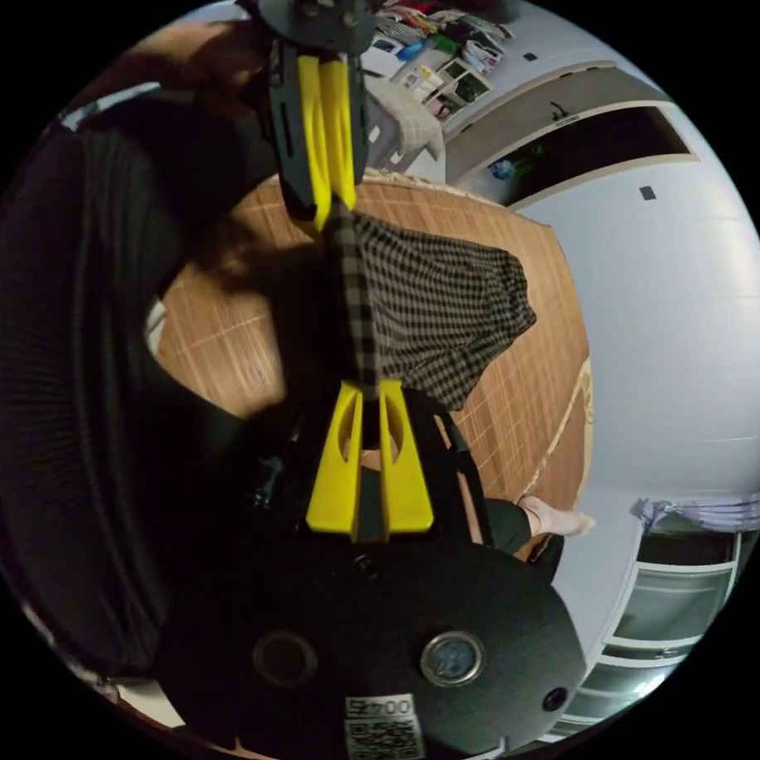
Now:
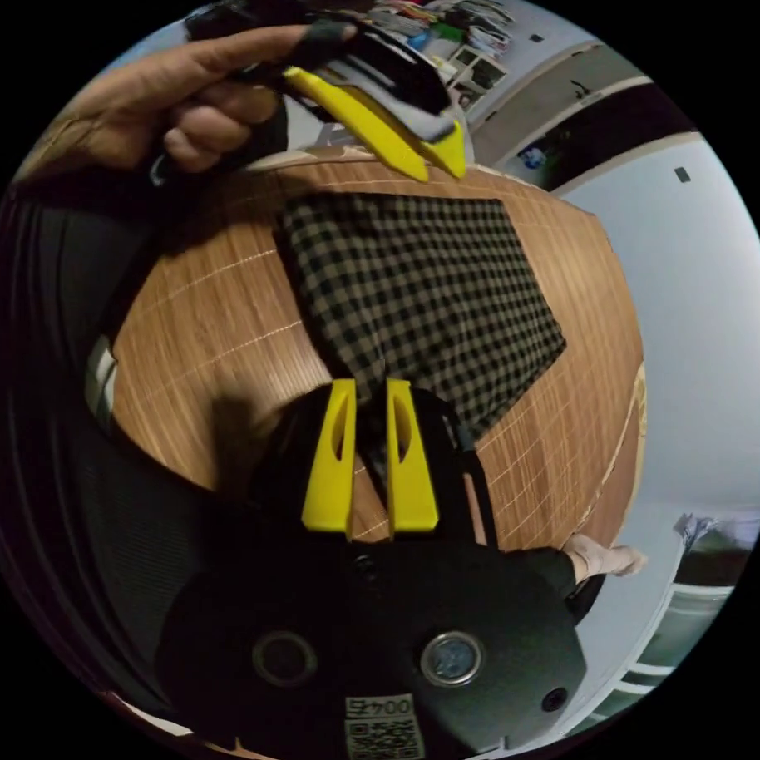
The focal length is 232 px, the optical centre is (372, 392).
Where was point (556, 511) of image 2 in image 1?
[506, 467]
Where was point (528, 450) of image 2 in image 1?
[474, 407]
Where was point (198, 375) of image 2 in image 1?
[223, 320]
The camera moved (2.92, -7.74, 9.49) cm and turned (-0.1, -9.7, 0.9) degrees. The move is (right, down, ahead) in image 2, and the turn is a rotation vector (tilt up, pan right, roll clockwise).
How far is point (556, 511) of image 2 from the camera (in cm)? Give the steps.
In image 1: (506, 467)
Lens distortion: too large to triangulate
Depth ~ 42.0 cm
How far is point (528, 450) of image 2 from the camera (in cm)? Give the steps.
In image 1: (474, 407)
Lens distortion: too large to triangulate
Depth ~ 36.8 cm
